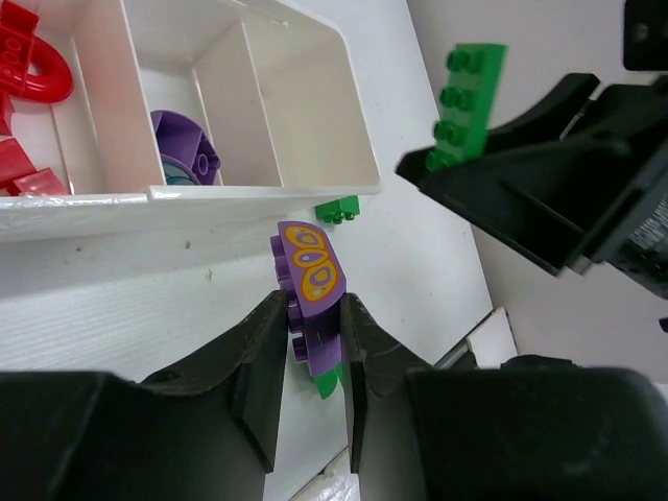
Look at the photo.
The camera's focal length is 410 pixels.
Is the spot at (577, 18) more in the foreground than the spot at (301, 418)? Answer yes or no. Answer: No.
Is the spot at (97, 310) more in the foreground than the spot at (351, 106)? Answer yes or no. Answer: Yes.
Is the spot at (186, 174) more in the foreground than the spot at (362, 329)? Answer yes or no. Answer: No.
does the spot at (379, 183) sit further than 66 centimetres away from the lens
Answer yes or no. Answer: No.
